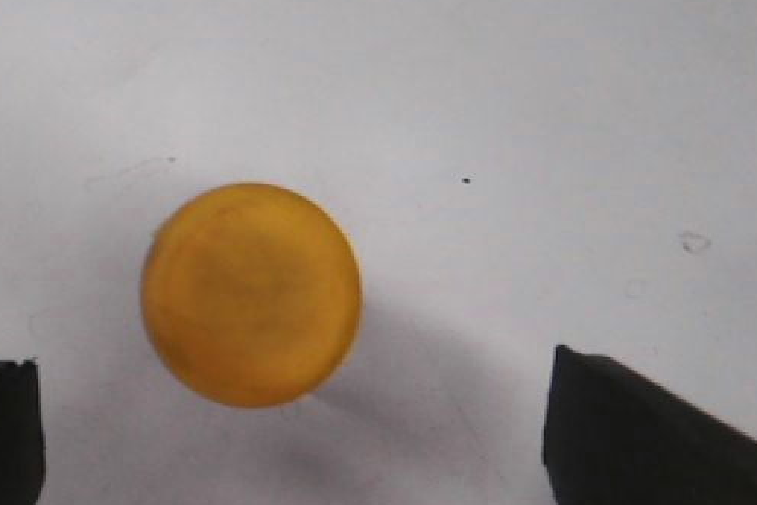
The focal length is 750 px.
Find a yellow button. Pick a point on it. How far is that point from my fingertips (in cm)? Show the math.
Where the fingertips would meet: pixel (292, 451), depth ≈ 11.6 cm
Yellow button: pixel (251, 280), depth ≈ 12.7 cm
Ahead = object depth - fingertip depth = 12.7 - 11.6 = 1.1 cm
Right of the fingertips ≈ -0.7 cm
Down from the fingertips ≈ -2.6 cm
Distance = √(ahead² + right² + down²) = √(1.1² + (-0.7)² + (-2.6)²) = 2.9 cm
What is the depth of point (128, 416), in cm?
19.5
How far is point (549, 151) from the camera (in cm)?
21.6
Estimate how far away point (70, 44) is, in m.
0.199
